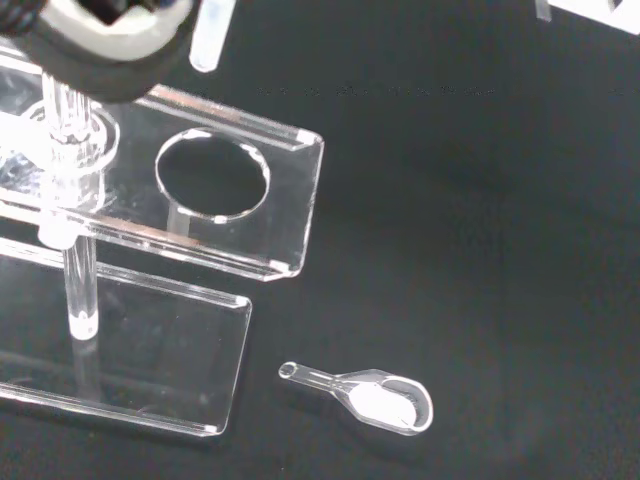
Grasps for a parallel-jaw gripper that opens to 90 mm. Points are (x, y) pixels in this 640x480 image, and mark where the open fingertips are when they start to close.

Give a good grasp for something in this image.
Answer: [[371, 427], [391, 366]]

